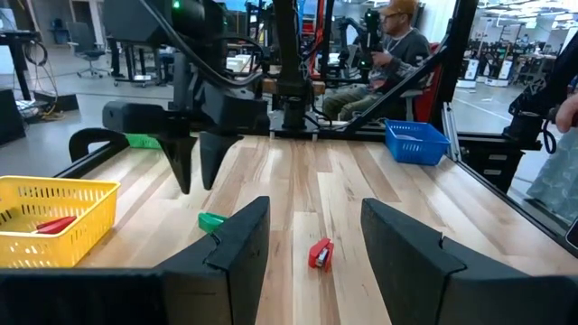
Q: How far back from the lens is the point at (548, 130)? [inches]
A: 31.6 inches from the camera.
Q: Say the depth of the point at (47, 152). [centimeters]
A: 243.2 centimeters from the camera.
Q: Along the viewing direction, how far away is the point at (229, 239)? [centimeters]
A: 7.2 centimeters from the camera.
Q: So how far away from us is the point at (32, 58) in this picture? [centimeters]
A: The point at (32, 58) sits about 346.5 centimeters away.
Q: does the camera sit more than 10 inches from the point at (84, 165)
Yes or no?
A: Yes
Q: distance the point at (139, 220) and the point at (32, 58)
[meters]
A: They're about 4.434 meters apart.
